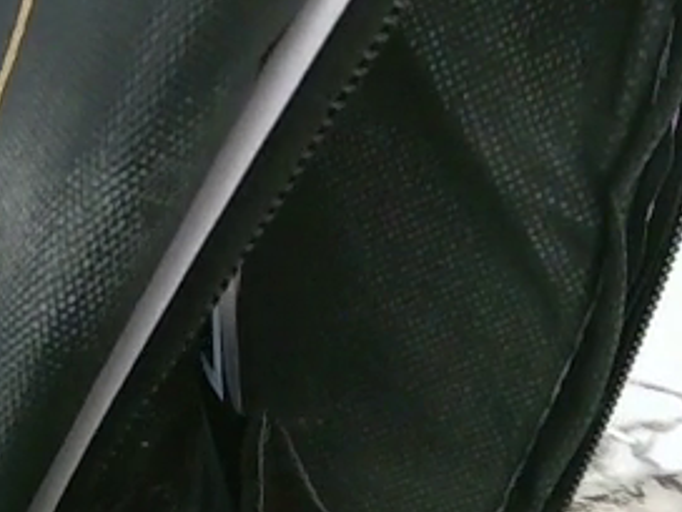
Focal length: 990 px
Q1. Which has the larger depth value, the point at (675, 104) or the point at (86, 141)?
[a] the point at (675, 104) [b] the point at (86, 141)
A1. a

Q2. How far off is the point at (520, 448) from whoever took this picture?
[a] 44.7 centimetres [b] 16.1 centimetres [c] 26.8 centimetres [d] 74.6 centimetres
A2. b

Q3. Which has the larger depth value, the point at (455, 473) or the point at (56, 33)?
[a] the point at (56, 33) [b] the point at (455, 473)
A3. b

